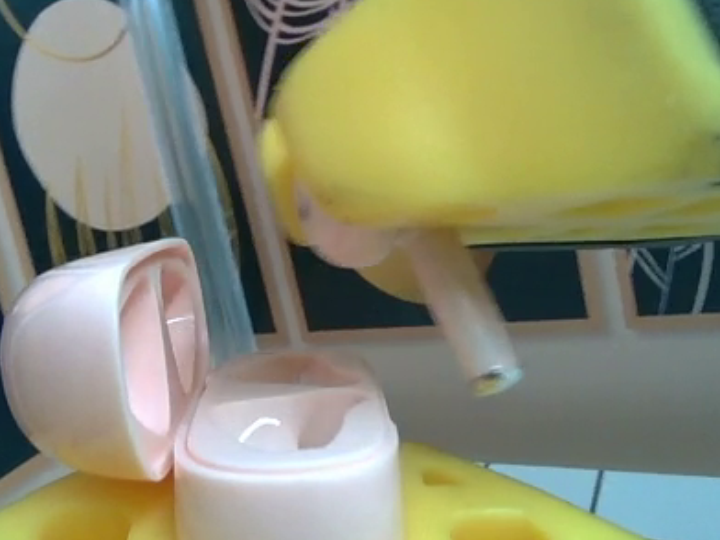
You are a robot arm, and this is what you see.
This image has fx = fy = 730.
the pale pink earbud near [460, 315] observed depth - 78 millimetres.
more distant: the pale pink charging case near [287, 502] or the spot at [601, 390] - The spot at [601, 390].
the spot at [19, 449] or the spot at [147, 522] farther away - The spot at [19, 449].
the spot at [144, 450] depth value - 67 millimetres.
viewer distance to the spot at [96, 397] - 65 millimetres.
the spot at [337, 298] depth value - 818 millimetres.
